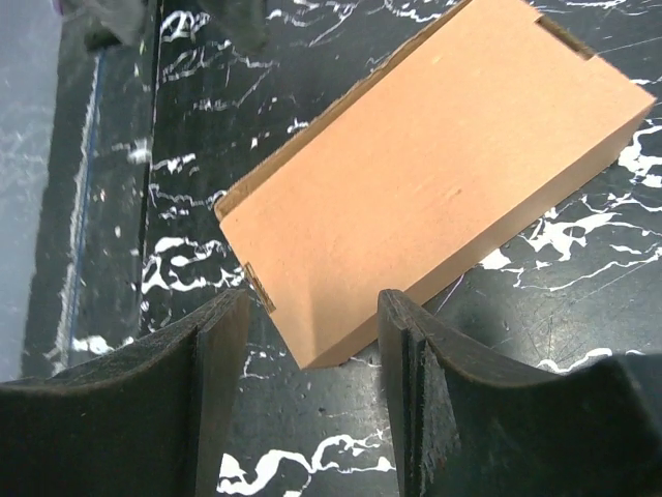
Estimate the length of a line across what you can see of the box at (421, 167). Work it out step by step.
Real span ≈ 17.9 cm
Edges: (256, 290), (583, 47)
Span in pixels = √((583 - 256)² + (290 - 47)²) = 407 px
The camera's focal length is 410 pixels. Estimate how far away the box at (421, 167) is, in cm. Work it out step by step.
Depth = focal length · real span / span in pixels = 410 · 17.9 / 407 = 18.0 cm
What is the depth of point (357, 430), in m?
0.220
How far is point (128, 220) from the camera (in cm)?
32.4
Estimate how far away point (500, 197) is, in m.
0.168
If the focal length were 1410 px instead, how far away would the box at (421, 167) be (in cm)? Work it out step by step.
Depth = focal length · real span / span in pixels = 1410 · 17.9 / 407 = 62.0 cm
